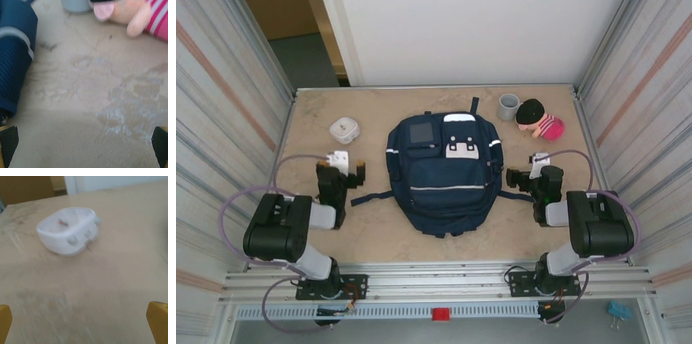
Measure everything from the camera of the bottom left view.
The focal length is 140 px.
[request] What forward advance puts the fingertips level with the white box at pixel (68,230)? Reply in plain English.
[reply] Along where the gripper points, the separation between its tips and the white box at pixel (68,230) is 0.130 m.
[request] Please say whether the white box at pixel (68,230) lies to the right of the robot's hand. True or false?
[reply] false
